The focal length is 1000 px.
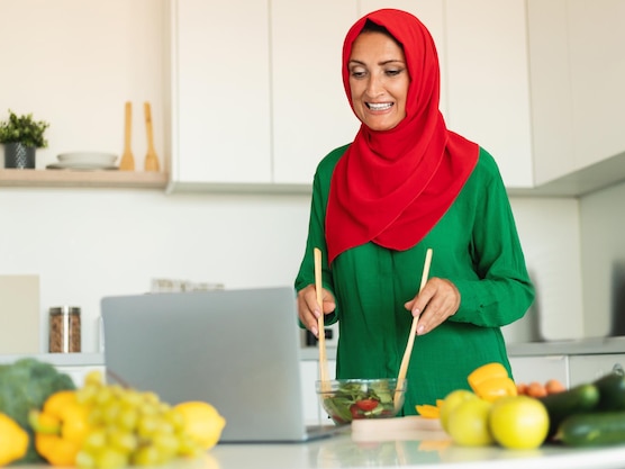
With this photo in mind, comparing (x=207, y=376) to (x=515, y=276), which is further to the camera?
(x=515, y=276)

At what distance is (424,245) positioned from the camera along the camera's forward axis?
216 cm

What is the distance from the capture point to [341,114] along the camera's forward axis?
151 inches

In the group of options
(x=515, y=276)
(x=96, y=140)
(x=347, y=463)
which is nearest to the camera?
(x=347, y=463)

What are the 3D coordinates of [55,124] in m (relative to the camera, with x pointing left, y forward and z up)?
(1.01, 3.96, 0.43)

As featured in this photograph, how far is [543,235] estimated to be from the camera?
4.28 meters

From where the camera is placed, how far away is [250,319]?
1279 mm

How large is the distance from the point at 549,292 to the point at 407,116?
2.22 m

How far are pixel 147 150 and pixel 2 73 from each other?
0.64 metres

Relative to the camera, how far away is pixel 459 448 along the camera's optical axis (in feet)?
3.93

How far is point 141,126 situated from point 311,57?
75cm

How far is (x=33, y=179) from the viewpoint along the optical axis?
12.3 feet

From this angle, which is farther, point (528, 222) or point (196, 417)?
point (528, 222)

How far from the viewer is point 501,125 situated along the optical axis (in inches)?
156

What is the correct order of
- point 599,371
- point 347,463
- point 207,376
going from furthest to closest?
point 599,371 > point 207,376 > point 347,463

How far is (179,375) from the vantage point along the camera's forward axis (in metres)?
1.37

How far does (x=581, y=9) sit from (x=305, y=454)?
9.18 ft

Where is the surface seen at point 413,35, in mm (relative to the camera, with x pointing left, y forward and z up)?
(-223, 2216, 442)

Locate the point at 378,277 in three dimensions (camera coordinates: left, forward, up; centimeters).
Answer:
(-15, 221, -9)

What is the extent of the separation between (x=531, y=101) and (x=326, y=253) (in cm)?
195

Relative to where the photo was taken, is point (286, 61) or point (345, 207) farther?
point (286, 61)

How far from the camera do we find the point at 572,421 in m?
1.14

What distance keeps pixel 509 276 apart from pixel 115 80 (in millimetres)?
2412
